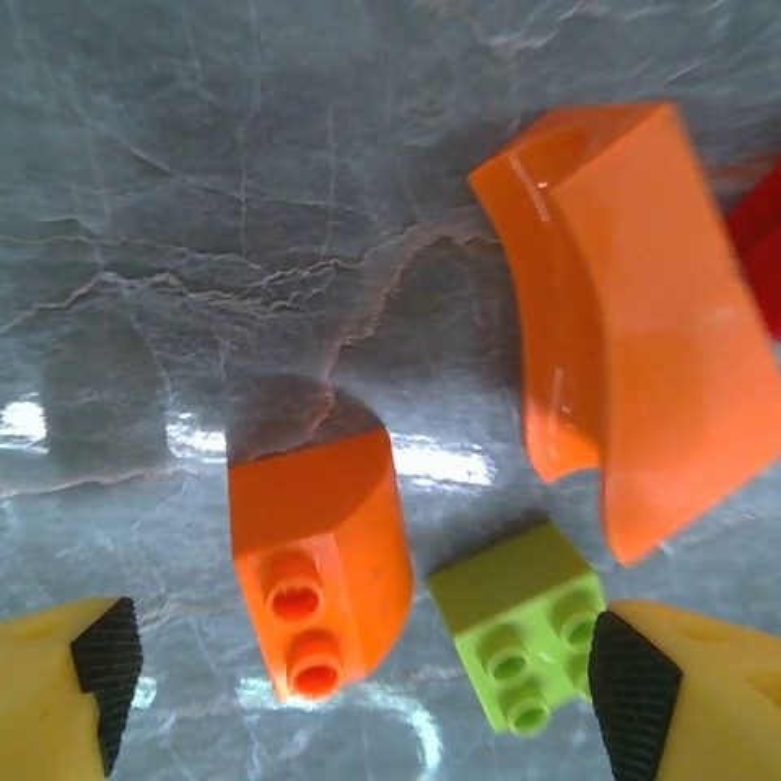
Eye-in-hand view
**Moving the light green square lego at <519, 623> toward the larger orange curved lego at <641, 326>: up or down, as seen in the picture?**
Up.

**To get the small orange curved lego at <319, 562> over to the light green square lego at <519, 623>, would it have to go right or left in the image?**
Right.

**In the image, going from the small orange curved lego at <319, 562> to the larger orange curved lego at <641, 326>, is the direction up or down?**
Up.

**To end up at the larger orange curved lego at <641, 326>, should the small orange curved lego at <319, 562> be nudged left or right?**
Right.

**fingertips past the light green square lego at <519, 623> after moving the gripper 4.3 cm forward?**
Yes.

